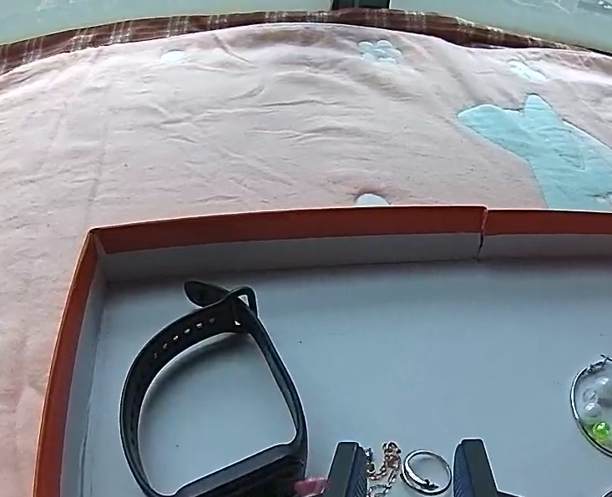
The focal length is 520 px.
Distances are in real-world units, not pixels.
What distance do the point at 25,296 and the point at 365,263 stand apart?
6.63 inches

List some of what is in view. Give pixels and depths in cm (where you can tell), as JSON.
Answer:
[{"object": "black wristband", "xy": [209, 402], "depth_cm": 18.6}, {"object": "small silver ring", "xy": [424, 470]}, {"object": "large wire hoop", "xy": [590, 370]}, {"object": "shallow orange-rimmed tray", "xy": [276, 224], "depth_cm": 22.6}, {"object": "bed", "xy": [243, 143], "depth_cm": 32.3}]

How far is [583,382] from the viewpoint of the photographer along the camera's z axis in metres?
0.19

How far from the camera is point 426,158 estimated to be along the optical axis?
1.051ft

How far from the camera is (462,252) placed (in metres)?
0.24

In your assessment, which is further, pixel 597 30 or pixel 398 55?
pixel 597 30

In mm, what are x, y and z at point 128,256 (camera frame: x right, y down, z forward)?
(-80, 1, 221)

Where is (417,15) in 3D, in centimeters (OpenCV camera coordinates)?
(10.0, -23.7, 47.1)

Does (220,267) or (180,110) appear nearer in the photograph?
(220,267)

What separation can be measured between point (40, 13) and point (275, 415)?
0.49m

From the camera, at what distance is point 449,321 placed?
0.22 m

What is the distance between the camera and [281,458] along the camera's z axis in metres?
0.14

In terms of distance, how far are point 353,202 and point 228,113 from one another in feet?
0.42

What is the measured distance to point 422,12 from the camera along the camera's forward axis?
18.65 inches

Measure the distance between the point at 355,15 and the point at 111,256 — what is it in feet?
1.18

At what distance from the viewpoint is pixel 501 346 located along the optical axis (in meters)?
0.21

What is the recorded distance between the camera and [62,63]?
413 mm
